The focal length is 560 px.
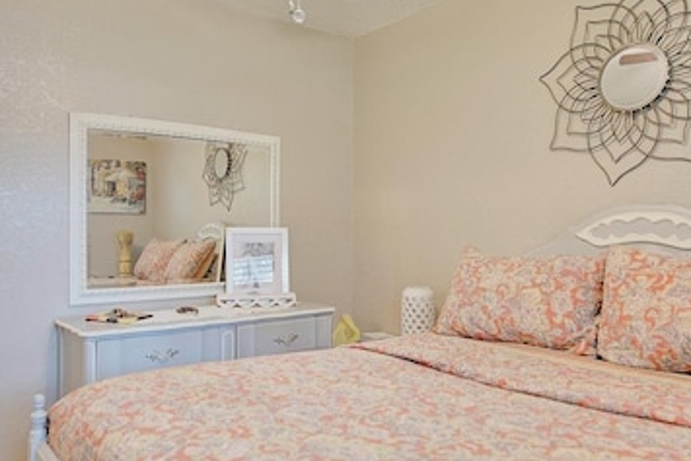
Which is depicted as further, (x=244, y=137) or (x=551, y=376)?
(x=244, y=137)

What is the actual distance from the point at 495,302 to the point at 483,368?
1.68 feet

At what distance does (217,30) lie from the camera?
9.73 feet

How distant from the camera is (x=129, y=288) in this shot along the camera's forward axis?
269 cm

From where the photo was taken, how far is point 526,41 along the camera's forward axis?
264cm

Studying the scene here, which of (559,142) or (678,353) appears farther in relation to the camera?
(559,142)

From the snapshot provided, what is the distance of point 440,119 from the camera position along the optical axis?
3041 mm

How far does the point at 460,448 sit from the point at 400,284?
2184mm

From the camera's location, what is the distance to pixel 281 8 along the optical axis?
3059 mm

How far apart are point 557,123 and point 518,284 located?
83cm

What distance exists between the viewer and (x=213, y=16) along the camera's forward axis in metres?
2.95

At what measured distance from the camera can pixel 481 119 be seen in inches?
112

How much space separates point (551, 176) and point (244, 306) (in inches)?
63.3

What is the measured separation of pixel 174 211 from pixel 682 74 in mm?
2290

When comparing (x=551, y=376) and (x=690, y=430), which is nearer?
(x=690, y=430)

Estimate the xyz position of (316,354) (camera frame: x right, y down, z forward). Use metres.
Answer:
(-0.10, 0.42, 1.89)

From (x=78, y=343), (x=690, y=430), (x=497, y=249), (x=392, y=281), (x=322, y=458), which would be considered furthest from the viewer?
(x=392, y=281)

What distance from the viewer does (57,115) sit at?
8.18ft

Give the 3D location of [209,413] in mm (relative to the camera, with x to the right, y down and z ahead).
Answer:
(-305, 408, 1241)

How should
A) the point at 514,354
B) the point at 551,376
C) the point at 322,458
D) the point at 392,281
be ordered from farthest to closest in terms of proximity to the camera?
the point at 392,281 → the point at 514,354 → the point at 551,376 → the point at 322,458

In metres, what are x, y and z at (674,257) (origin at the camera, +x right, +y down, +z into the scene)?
(1.09, 0.09, 1.91)

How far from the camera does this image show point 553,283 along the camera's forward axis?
2.08 m

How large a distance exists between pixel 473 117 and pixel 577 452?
6.81 feet
